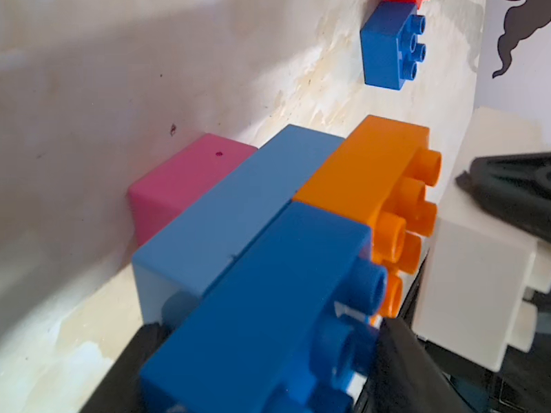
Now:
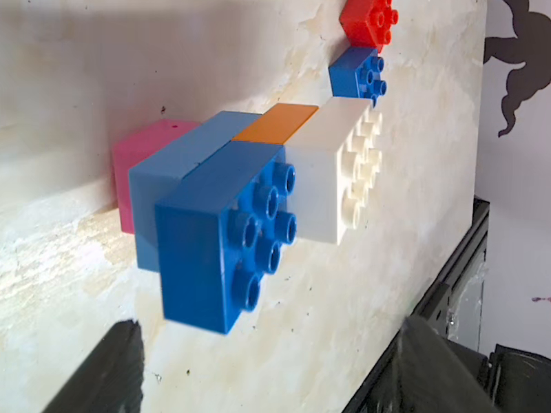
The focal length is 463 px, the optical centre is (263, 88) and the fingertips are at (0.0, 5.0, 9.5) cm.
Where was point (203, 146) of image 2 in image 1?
[241, 215]
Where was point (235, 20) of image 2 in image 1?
out of view
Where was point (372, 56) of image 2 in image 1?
[413, 15]
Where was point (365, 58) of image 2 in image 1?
[405, 18]
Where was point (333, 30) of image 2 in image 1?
out of view
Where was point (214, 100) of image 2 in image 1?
[235, 97]
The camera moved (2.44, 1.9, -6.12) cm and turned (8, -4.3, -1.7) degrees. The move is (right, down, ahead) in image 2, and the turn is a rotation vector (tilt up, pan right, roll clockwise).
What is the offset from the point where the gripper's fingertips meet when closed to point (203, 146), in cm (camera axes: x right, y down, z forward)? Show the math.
In image 1: (241, 215)
Lens distortion: small
Corrected for the turn = (241, 215) rotated by (-8, 4.3, 1.7) degrees = (271, 287)
Disparity in y = 287 - 146 = 141 px
Pixels from centre = 287 - 88 = 199 px
Depth = (focal length * move down - pixels from centre * move ahead) / disparity = (463 * 1.9 - 199 * (-6.12)) / 141 = (879.7 - (-1217.88)) / 141 = 2097.58 / 141 = 14.9 cm
Right of the camera = (x - centre x) * depth / focal length = (203 - 263) * 14.9 / 463 = -1.9 cm
Down from the camera = (y - centre y) * depth / focal length = (146 - 88) * 14.9 / 463 = 1.9 cm
From the fingertips = (right, down, depth) - fingertips = (-1.9, 1.9, 14.9) - (0.0, 5.0, 9.5) = (-1.9, -3.1, 5.4) cm
Would the fingertips close on that exact spot? no
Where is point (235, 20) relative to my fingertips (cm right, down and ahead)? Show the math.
In image 1: out of view, so can't triangulate
Estimated depth ≈ 21.3 cm
Right of the camera ≈ -1.3 cm
Down from the camera ≈ -2.9 cm
From the fingertips = (right, down, depth) - fingertips = (-1.3, -2.9, 21.3) - (0.0, 5.0, 9.5) = (-1.3, -7.9, 11.8) cm
Would the fingertips close on that exact spot? no
